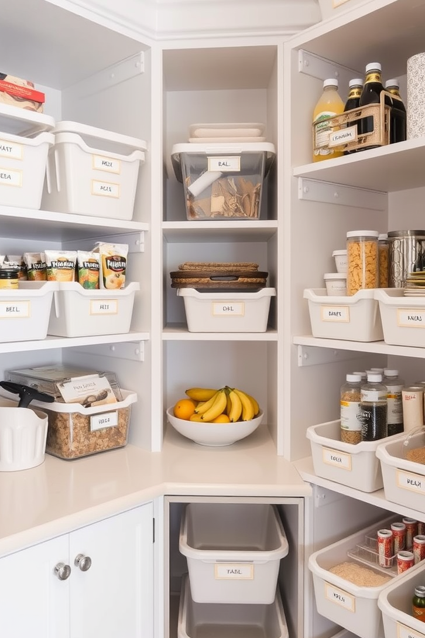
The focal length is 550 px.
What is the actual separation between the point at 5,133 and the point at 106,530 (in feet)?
3.69

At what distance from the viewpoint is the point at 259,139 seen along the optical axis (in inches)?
73.2

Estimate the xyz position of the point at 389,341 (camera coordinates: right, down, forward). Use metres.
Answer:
(0.46, 0.06, 1.48)

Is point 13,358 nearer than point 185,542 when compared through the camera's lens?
No

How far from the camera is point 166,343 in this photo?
2295 mm

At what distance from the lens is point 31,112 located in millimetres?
1565

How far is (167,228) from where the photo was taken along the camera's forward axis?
1899 mm

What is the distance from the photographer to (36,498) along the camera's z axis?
59.4 inches

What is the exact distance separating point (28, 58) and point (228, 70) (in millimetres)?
717

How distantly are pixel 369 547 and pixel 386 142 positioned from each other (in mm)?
1205

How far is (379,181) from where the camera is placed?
188 centimetres

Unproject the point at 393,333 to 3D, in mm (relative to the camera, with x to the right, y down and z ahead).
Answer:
(468, 38, 1465)

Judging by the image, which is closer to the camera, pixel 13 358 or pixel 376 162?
pixel 376 162

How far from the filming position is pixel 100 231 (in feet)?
6.55

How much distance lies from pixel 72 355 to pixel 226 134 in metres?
1.07

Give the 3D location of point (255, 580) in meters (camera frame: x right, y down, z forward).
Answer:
(0.13, 0.78, 1.65)

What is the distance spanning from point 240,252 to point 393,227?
0.61 metres

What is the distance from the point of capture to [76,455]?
1837 mm

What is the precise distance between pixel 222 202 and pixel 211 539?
126 cm

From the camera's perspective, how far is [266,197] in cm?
225

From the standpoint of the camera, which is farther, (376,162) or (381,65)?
(381,65)
